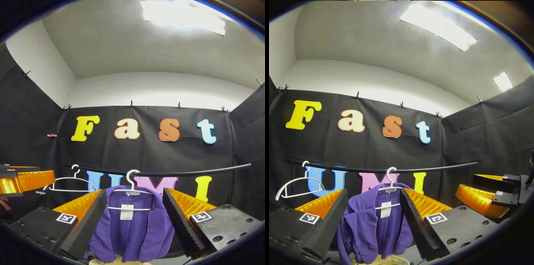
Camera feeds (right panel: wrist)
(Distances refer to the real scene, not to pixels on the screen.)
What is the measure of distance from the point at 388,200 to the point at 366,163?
0.49 meters

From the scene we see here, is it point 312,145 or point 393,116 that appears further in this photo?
point 393,116

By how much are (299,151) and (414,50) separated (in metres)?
2.34

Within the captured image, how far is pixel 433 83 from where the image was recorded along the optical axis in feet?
7.88

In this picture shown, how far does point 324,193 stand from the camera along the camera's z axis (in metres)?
0.58

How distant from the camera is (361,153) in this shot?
2.738 feet

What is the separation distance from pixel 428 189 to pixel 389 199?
760 millimetres

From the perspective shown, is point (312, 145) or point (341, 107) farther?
point (341, 107)

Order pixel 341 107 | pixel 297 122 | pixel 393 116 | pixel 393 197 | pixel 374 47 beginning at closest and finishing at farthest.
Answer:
pixel 393 197 < pixel 297 122 < pixel 341 107 < pixel 393 116 < pixel 374 47

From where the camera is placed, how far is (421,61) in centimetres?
185.6

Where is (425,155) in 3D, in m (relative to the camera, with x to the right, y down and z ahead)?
(0.242, 0.254, 1.117)

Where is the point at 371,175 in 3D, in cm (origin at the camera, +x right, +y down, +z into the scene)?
(-21.0, 36.1, 80.1)

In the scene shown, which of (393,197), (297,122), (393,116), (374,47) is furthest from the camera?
(374,47)

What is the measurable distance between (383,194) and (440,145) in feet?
3.43

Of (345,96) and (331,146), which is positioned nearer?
(331,146)

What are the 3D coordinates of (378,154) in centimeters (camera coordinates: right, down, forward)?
(-17.4, 20.1, 90.1)

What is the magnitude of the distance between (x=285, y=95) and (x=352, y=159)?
1034mm

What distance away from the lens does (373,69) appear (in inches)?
77.76

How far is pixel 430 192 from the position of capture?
1.00m

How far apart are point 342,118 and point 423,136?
0.80 meters

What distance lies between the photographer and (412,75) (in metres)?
2.27

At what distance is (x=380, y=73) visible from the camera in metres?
1.97

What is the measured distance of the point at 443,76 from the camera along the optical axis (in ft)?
7.04
